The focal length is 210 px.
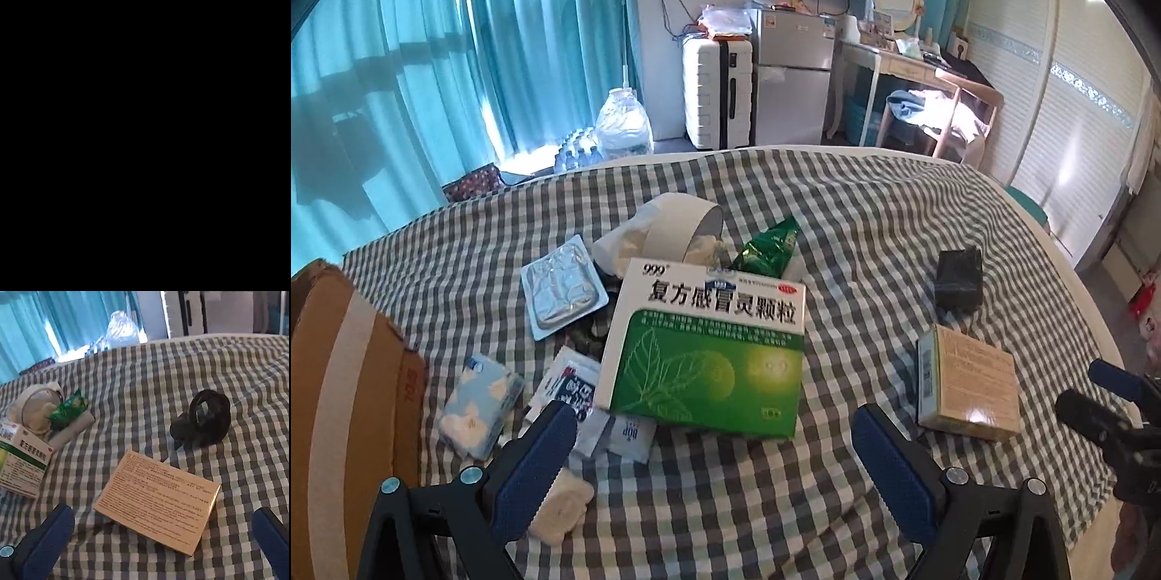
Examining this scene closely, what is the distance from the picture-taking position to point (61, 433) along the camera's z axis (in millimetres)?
308

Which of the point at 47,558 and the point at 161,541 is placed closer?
the point at 47,558

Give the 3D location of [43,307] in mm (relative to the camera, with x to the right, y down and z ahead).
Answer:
(-1027, -1256, 1641)

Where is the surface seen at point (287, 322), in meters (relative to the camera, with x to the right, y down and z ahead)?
(1.100, -0.922, 1.227)

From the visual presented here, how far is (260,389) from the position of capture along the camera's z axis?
0.876 ft

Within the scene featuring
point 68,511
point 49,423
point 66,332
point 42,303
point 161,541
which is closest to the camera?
point 68,511

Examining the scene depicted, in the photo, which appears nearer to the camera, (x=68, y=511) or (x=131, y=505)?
(x=68, y=511)

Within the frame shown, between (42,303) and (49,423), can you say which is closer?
(49,423)

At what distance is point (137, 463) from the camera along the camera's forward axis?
0.213 m

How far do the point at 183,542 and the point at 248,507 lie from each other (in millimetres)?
77

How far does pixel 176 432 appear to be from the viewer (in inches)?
9.77

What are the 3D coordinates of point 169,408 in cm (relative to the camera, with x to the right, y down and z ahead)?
(3.4, -3.9, 29.7)

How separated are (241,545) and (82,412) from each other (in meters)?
0.276

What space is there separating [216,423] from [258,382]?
0.421ft

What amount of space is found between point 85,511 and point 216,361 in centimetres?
29.3

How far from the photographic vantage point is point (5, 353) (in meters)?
1.204

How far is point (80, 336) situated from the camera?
1979 mm

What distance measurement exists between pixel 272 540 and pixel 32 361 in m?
2.066

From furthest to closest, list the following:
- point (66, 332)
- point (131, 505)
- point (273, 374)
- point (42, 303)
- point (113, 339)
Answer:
point (66, 332) → point (42, 303) → point (113, 339) → point (273, 374) → point (131, 505)

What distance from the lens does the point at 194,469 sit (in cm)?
23.1

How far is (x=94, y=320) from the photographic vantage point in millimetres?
1854

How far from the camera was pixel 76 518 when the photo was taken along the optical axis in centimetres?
22.1

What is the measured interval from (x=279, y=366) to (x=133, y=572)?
1.189ft
